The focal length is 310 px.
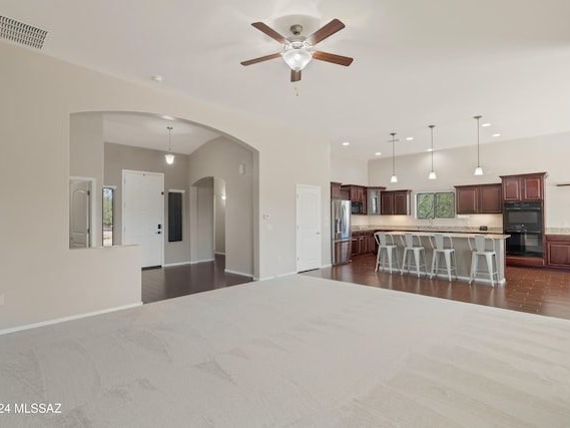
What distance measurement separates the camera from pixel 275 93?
4944 mm

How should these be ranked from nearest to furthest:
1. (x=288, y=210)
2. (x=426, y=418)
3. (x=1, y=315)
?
1. (x=426, y=418)
2. (x=1, y=315)
3. (x=288, y=210)

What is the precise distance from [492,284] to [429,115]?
337 cm

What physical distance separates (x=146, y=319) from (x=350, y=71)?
13.6ft

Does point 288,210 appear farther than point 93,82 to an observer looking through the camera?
Yes

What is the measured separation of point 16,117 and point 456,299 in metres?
6.35

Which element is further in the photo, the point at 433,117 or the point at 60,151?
the point at 433,117

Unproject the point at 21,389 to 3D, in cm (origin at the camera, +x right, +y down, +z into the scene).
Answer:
(-199, 133, 244)

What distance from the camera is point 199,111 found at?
5.36m

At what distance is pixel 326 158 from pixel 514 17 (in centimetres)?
515

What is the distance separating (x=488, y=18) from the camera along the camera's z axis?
9.80 ft

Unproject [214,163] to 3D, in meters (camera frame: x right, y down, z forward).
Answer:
(-1.74, -1.25, 7.87)

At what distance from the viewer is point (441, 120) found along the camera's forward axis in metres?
6.33

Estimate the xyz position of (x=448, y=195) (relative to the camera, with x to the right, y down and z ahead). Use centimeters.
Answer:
(500, -55, 942)

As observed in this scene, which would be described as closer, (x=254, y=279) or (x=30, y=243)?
(x=30, y=243)

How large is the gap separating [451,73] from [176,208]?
7.03 meters

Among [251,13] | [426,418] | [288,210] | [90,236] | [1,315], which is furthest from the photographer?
[288,210]

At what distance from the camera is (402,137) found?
775cm

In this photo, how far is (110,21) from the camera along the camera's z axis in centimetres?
314

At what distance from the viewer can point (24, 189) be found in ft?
12.3

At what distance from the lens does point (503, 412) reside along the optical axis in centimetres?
205

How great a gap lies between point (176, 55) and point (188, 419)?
373 centimetres

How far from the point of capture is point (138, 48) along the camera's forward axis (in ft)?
11.9
